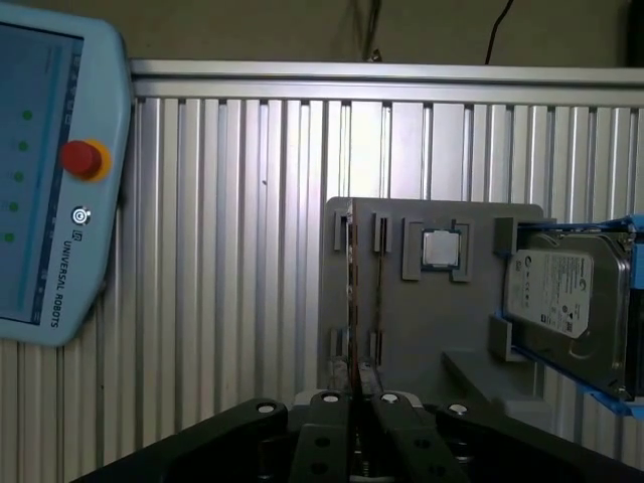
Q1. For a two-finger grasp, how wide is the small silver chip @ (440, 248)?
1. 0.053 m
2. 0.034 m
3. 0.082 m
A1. 2. 0.034 m

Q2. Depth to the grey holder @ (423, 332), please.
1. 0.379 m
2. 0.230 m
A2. 1. 0.379 m

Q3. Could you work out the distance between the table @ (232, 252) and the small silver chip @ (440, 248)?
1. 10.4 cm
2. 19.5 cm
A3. 2. 19.5 cm

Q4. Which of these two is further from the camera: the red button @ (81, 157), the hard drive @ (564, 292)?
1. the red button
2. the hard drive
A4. 1. the red button

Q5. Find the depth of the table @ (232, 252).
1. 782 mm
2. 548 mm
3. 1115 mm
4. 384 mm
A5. 4. 384 mm

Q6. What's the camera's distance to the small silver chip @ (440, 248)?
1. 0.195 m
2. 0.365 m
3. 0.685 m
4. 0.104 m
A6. 2. 0.365 m

